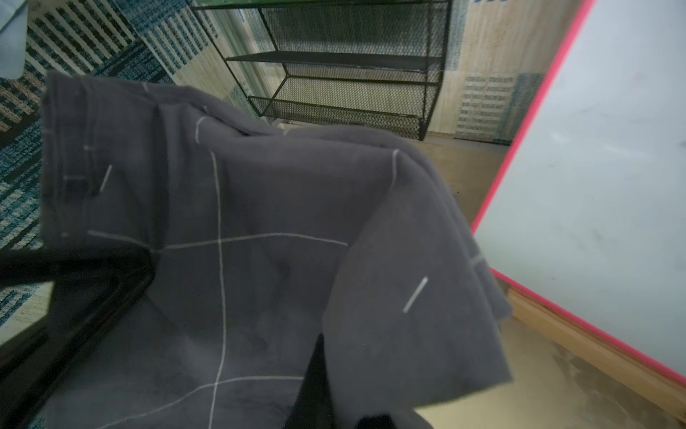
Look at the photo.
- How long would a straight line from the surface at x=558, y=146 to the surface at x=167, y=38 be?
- About 55.9cm.
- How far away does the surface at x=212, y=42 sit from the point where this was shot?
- About 47.0cm.
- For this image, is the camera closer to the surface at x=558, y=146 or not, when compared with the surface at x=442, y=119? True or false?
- True.
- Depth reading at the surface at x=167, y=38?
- About 40.6cm.
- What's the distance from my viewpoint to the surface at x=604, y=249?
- About 19.6cm.
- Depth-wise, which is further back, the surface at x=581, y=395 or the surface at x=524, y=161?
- The surface at x=581, y=395.
